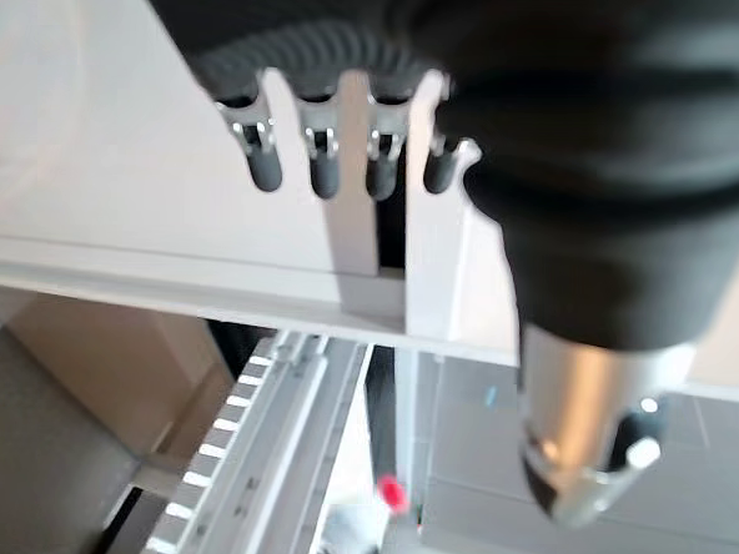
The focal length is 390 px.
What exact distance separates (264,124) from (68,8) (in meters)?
0.267

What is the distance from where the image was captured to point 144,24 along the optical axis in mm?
278

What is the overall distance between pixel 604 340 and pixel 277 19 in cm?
7.7

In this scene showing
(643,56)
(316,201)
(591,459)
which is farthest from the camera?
(316,201)

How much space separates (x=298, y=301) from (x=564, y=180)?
1.215 feet

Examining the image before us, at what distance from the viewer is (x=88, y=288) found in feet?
1.464

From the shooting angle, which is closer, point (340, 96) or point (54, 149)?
point (340, 96)

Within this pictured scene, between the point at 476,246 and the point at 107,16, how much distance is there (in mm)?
310

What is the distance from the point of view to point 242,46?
74 mm

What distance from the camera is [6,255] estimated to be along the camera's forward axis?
1.551 feet

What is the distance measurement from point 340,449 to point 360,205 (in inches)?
8.98

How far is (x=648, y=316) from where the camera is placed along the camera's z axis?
6.2cm

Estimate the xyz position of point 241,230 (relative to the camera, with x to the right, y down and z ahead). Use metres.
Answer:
(-0.121, -0.044, 0.373)

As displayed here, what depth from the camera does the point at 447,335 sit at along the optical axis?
1.214ft

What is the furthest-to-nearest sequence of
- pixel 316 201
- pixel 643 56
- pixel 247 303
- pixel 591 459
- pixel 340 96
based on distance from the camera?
pixel 247 303 > pixel 316 201 > pixel 340 96 > pixel 591 459 > pixel 643 56

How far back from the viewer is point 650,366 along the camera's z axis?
69 millimetres

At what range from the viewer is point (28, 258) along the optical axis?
0.468 meters

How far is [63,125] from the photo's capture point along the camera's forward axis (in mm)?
343

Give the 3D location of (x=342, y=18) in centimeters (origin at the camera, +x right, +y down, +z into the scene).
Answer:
(-0.4, -4.1, 6.6)

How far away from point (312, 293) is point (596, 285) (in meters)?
0.352

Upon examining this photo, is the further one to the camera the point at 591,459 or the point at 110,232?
the point at 110,232

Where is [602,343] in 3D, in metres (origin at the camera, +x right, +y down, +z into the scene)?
(0.041, 0.012, 0.069)

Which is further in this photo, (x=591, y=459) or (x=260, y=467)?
(x=260, y=467)
